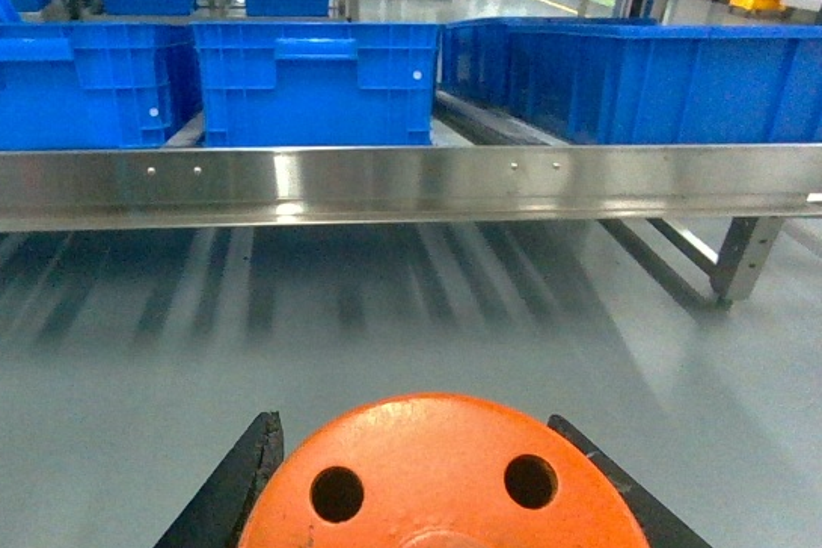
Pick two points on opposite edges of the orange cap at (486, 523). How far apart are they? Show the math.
Physical span ≈ 4.4 cm
Opposite edges: (248, 523), (635, 523)
Span in pixels = 635 − 248 = 387 px
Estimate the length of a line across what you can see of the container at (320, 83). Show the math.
Physical span ≈ 29.4 cm
Opposite edges: (202, 83), (432, 83)
Span in pixels = 432 − 202 = 230 px
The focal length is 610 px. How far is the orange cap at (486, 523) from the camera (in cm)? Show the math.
Distance from the camera = focal length × physical span ÷ span in pixels = 610 × 4.4 ÷ 387 = 6.9 cm
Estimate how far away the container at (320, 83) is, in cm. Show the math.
Distance from the camera = focal length × physical span ÷ span in pixels = 610 × 29.4 ÷ 230 = 78.0 cm
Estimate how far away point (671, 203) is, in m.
0.85
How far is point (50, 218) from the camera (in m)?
0.76
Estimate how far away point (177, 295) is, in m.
1.17
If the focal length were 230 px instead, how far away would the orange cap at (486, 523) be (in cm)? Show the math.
Distance from the camera = focal length × physical span ÷ span in pixels = 230 × 4.4 ÷ 387 = 2.6 cm
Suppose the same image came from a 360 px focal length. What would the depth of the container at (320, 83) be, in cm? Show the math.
Distance from the camera = focal length × physical span ÷ span in pixels = 360 × 29.4 ÷ 230 = 46.0 cm
